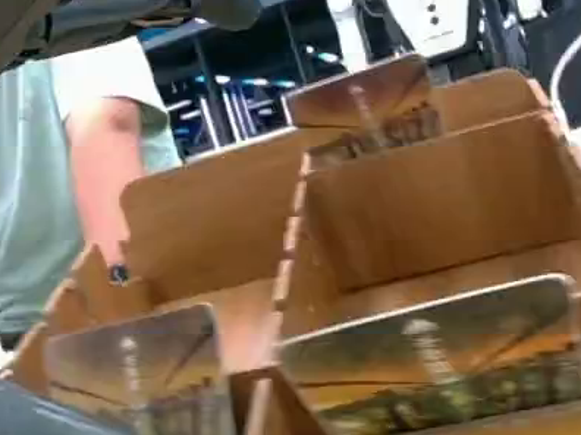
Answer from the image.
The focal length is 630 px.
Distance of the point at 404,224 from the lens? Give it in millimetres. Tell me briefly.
It's roughly 246 mm from the lens.

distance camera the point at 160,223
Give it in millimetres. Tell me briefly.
About 302 mm.

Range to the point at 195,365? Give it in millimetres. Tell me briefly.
172 mm.

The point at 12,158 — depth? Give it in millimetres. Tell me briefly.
It's roughly 1013 mm from the lens.

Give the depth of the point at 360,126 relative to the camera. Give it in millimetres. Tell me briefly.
The point at 360,126 sits about 240 mm away.

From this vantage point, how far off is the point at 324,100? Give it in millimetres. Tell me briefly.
The depth is 236 mm.

